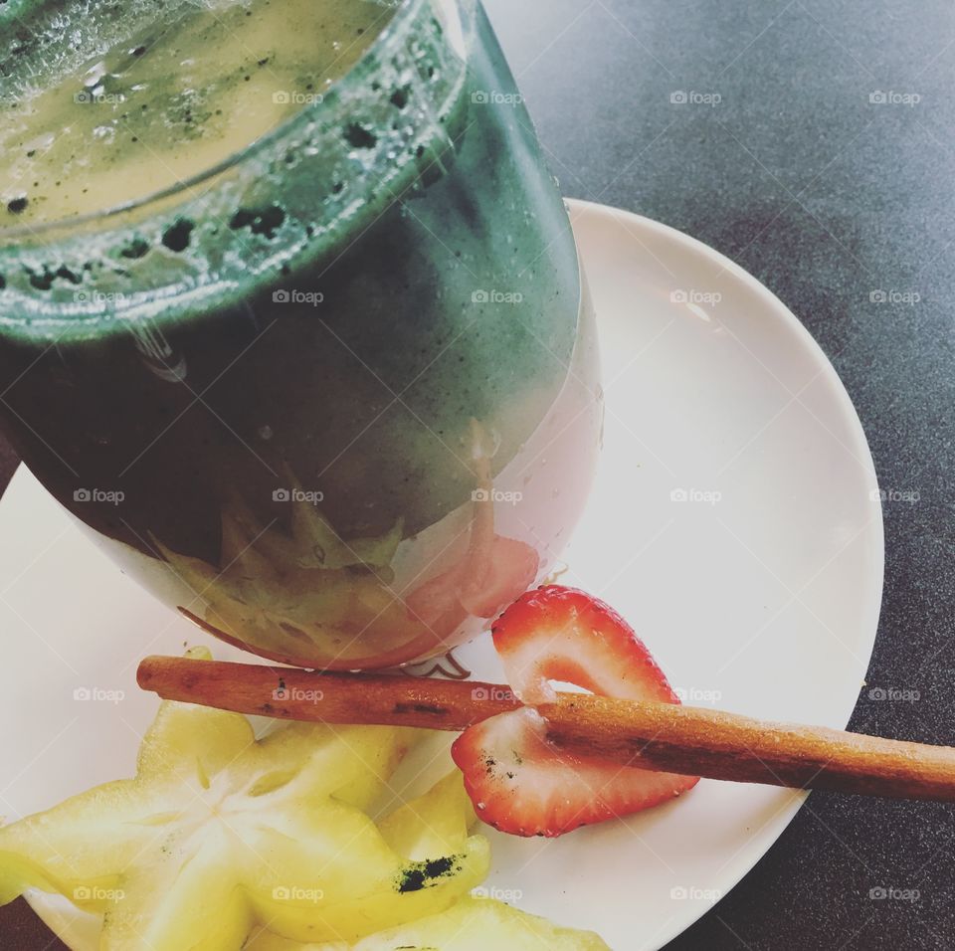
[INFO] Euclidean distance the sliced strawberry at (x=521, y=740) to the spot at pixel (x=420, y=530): 0.046 m
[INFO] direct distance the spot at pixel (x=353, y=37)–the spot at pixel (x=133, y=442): 0.063 m
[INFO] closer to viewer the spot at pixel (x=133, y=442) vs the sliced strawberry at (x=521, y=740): the spot at pixel (x=133, y=442)
